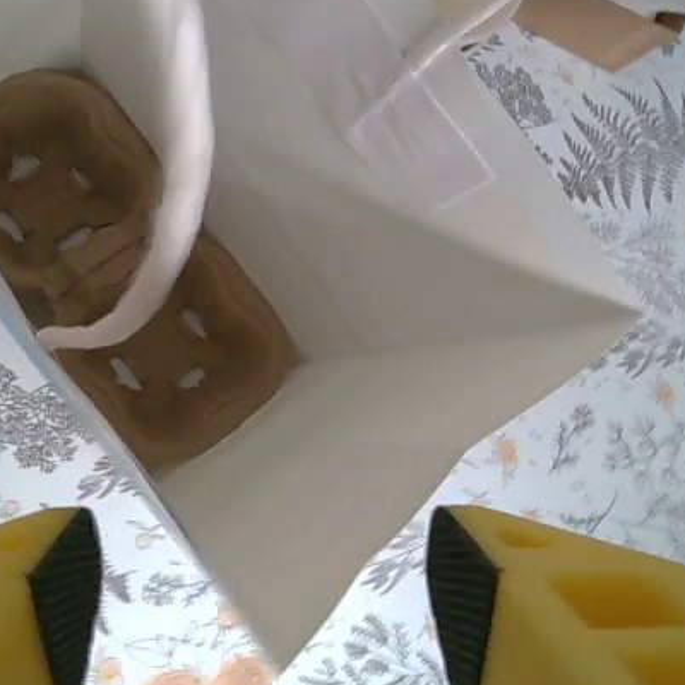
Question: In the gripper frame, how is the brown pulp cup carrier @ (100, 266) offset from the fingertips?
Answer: left 7.8 cm, down 6.2 cm, forward 23.7 cm

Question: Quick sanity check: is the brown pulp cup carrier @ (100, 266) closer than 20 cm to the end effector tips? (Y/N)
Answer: N

